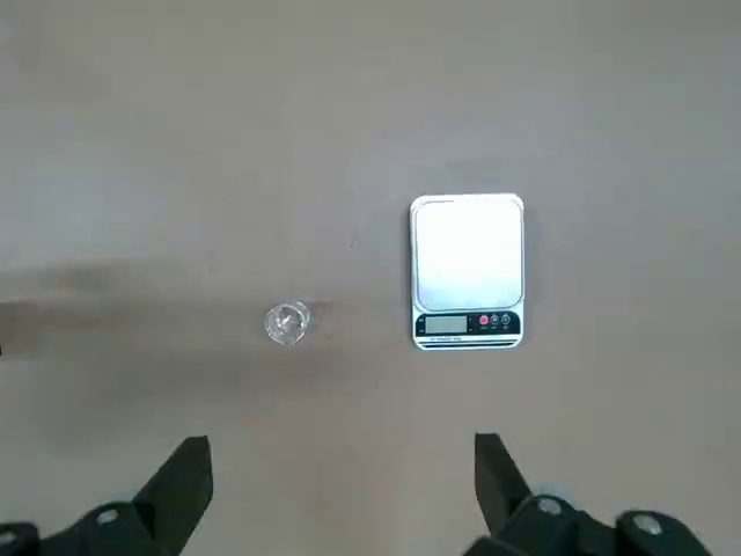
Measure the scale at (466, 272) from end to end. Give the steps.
Real size ~ 20.2 cm
Endpoints: (467, 195), (467, 349)
Size in the image = 349 - 195 = 154 px
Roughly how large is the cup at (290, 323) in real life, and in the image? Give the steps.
Real size ~ 6.2 cm
Endpoints: (264, 323), (309, 323)
Size in the image = 309 - 264 = 45 px
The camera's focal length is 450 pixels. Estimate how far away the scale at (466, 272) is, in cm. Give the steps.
Depth = focal length * real size / size in the image = 450 * 20.2 / 154 = 59.0 cm
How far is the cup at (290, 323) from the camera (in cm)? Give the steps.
Depth = focal length * real size / size in the image = 450 * 6.2 / 45 = 62.0 cm
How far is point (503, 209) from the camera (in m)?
0.566
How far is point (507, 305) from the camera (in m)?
0.579
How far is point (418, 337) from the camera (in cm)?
59.9
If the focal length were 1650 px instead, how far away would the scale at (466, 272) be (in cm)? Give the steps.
Depth = focal length * real size / size in the image = 1650 * 20.2 / 154 = 216.4 cm
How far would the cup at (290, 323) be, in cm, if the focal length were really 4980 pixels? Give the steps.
Depth = focal length * real size / size in the image = 4980 * 6.2 / 45 = 686.1 cm
